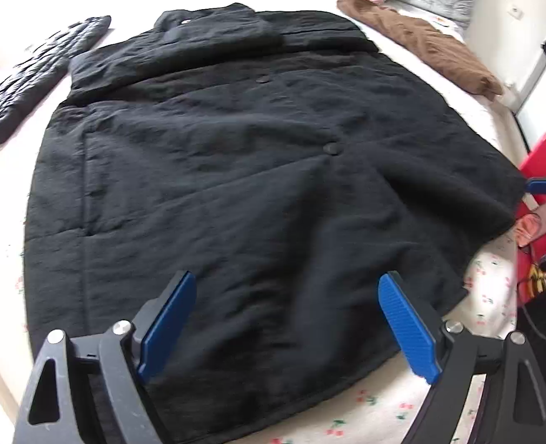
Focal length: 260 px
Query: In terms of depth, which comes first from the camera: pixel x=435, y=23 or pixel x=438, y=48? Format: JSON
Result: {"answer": "pixel x=438, y=48"}
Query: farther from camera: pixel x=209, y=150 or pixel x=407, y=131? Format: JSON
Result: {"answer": "pixel x=407, y=131"}
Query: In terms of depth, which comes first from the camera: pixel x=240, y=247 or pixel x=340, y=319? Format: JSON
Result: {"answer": "pixel x=340, y=319"}
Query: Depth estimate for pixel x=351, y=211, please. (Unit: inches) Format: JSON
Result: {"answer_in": 7.7}
